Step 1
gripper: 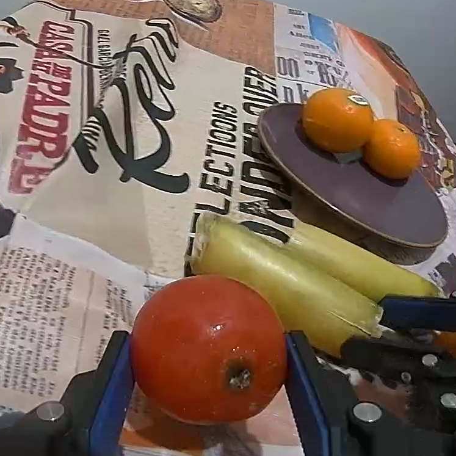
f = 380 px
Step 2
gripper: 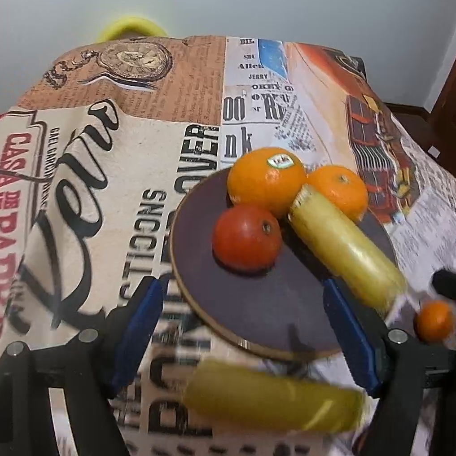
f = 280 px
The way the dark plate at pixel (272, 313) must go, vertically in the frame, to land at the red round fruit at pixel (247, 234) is up.
